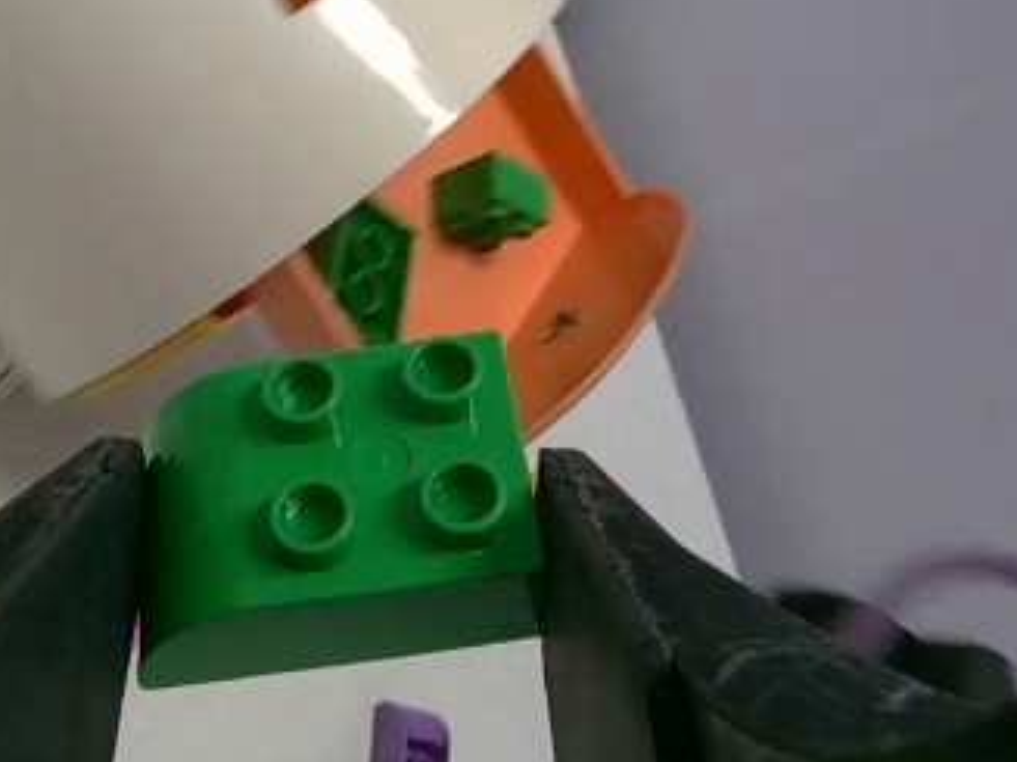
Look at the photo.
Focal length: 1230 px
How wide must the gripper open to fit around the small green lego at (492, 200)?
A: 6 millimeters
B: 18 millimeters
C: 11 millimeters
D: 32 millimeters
D
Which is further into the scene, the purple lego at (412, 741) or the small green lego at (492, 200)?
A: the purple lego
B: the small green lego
A
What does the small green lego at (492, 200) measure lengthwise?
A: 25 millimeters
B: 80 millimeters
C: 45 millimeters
C
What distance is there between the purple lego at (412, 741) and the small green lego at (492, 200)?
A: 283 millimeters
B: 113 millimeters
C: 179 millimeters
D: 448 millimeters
A
